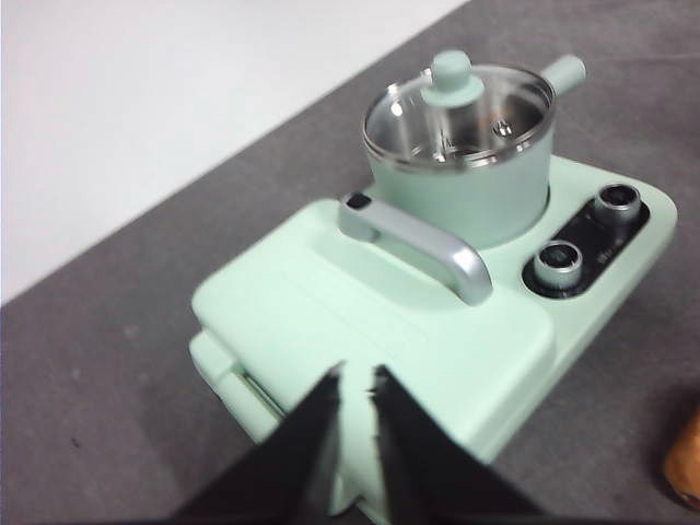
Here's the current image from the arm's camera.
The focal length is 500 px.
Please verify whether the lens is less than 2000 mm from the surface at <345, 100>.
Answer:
yes
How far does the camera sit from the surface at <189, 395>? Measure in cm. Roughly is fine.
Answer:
45
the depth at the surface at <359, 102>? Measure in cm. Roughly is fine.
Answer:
78
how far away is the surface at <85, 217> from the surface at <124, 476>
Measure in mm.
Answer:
376
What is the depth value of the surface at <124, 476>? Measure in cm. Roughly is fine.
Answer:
41
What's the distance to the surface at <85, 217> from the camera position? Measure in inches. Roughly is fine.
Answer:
26
